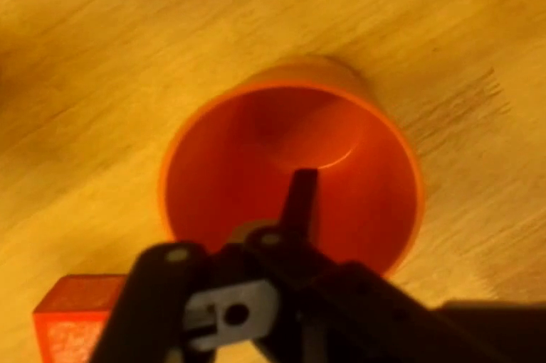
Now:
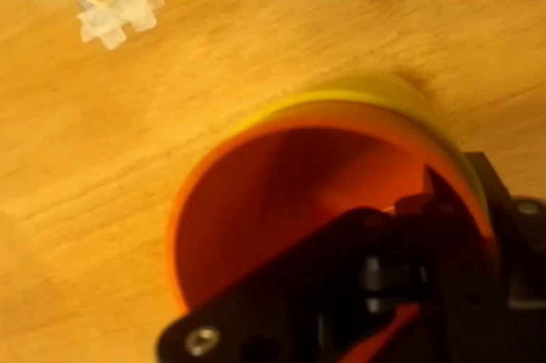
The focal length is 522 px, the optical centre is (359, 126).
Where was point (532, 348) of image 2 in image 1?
on the gripper
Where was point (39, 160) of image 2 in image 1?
out of view
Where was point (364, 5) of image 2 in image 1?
out of view
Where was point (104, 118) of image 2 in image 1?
out of view
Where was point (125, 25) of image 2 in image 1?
out of view
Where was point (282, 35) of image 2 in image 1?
out of view
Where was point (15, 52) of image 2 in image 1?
out of view
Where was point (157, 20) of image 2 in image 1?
out of view
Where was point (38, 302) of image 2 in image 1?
out of view
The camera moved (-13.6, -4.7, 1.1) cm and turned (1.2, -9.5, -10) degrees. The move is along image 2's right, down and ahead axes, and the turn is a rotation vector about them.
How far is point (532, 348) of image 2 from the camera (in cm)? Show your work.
In image 1: it moves with the camera, so can't triangulate
Depth by eye ~ 8.6 cm
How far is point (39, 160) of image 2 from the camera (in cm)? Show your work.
In image 1: out of view, so can't triangulate
Depth by eye ~ 28.1 cm
